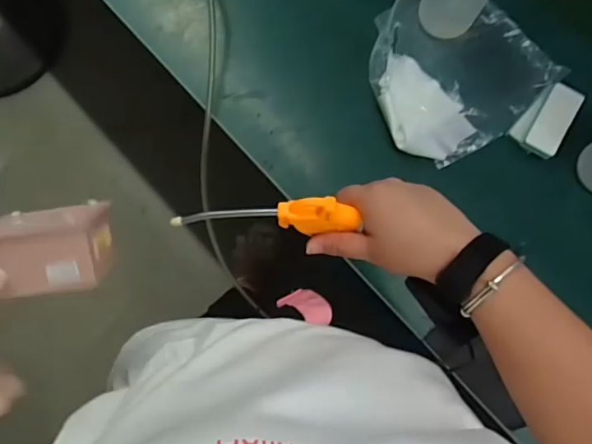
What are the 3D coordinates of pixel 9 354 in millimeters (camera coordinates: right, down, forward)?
(-617, 286, 1037)

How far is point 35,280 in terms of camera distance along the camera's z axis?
15.68 inches

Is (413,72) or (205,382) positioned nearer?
(205,382)

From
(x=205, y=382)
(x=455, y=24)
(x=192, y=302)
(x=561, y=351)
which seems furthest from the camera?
(x=192, y=302)

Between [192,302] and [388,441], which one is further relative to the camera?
[192,302]

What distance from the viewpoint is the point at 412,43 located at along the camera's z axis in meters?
0.670

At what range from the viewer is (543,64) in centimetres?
68.2

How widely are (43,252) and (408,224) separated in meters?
0.296

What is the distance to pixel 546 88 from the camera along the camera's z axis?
0.664 m

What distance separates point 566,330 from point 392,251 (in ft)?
0.427

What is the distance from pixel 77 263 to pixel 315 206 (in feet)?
0.672

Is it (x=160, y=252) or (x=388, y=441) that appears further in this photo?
(x=160, y=252)

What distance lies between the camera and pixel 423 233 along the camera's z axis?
1.241 feet

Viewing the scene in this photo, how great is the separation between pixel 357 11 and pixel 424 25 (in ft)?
0.302

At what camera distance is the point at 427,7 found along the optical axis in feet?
2.136

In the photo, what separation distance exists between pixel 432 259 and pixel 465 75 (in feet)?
1.284

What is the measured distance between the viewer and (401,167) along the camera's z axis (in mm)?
662

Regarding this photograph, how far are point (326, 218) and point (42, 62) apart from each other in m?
1.336

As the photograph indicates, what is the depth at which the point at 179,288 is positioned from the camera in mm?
1073

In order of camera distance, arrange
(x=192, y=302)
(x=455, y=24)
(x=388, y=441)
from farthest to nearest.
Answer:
(x=192, y=302)
(x=455, y=24)
(x=388, y=441)

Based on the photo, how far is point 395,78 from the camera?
2.158 feet

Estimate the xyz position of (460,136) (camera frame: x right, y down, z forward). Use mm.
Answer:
(213, -111, 658)

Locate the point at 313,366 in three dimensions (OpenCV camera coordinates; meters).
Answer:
(0.011, 0.096, 0.332)
